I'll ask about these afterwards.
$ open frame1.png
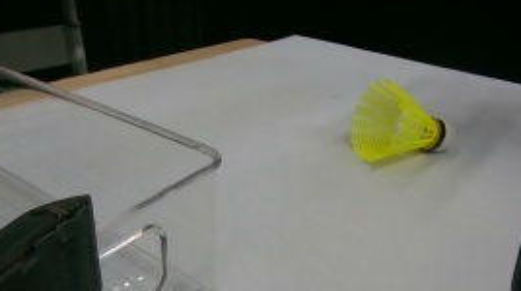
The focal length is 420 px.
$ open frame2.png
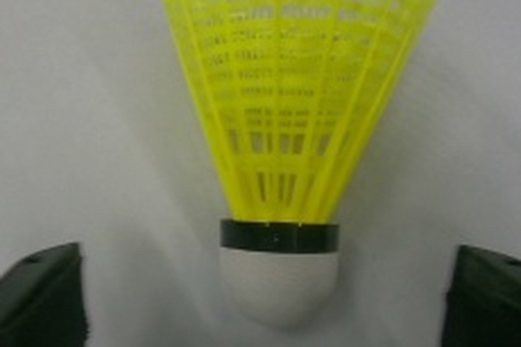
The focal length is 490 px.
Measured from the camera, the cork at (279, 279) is 10 cm away.
